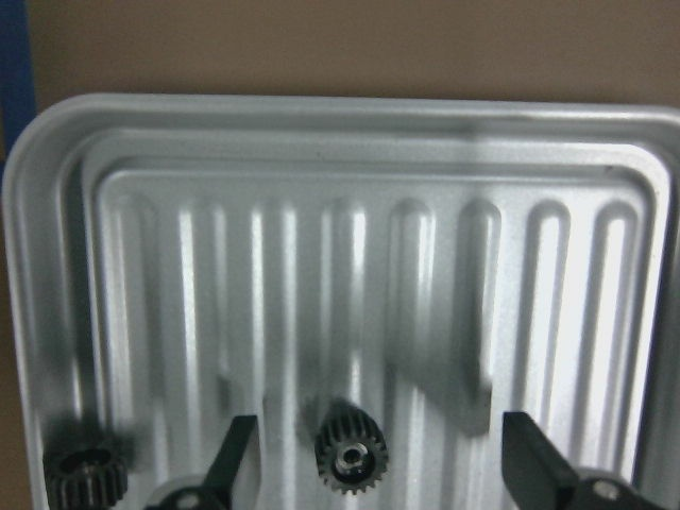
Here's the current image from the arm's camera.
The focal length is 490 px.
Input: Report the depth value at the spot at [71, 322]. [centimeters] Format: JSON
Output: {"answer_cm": 14.5}
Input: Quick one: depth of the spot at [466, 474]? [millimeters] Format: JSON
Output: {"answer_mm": 160}
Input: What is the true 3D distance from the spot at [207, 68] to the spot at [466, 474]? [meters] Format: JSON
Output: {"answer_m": 0.147}
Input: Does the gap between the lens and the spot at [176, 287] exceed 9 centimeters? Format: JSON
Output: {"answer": true}
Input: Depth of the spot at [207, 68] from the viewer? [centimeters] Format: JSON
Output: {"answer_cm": 13.8}
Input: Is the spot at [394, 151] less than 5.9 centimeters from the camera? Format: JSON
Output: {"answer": false}
